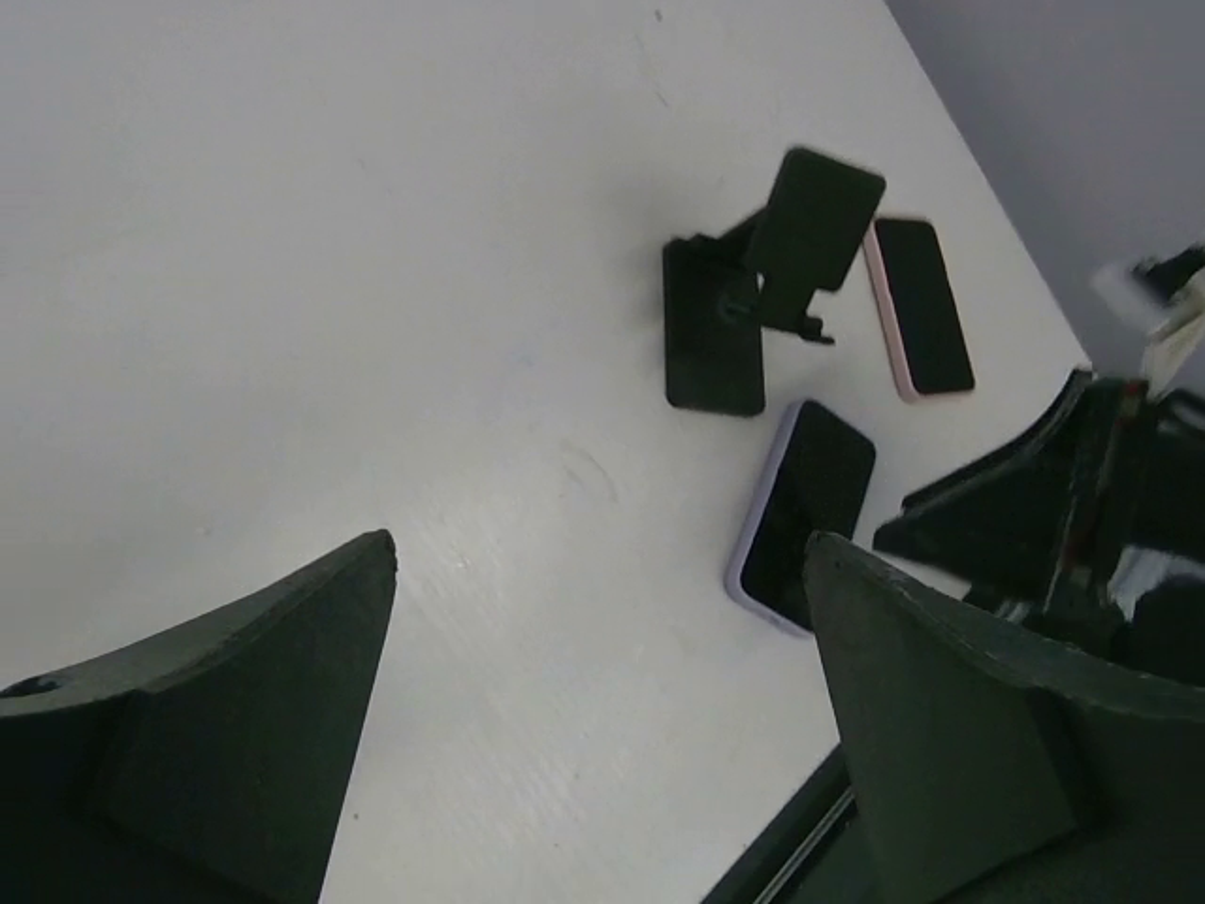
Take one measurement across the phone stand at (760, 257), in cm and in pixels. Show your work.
True size: about 15.9 cm
Endpoints: (708, 409), (798, 147)
Size in pixels = sqrt((798 - 708)^2 + (409 - 147)^2) = 277 px
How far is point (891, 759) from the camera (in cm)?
10.5
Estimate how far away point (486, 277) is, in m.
0.419
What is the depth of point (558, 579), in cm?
40.1
